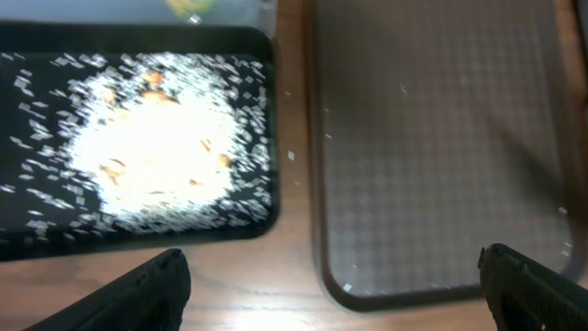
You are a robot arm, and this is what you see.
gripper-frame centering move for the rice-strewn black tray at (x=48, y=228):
left: 24 centimeters, then down: 11 centimeters
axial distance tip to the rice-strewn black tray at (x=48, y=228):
15 centimeters
